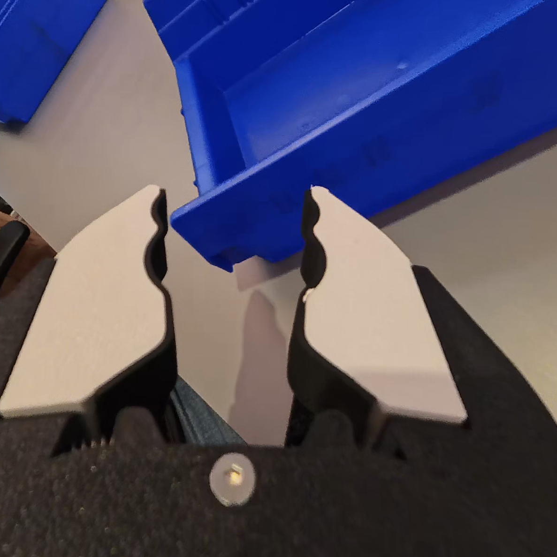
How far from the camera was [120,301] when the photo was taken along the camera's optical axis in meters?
0.078

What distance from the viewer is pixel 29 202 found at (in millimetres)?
437

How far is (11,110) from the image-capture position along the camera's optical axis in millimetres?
498

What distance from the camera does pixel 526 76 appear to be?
0.470 feet

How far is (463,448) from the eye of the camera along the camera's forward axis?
6.5 cm

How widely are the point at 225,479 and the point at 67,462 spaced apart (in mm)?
21

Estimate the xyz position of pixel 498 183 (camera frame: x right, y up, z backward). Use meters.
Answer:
(0.111, 0.051, -0.203)

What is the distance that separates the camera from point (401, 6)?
260mm

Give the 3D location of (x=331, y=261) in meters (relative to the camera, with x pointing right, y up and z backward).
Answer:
(0.012, 0.005, -0.095)

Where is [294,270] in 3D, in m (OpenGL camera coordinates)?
(0.008, 0.007, -0.241)

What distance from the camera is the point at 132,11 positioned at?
0.480 metres

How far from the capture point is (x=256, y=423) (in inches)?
8.90

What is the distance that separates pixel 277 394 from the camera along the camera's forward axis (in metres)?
0.225
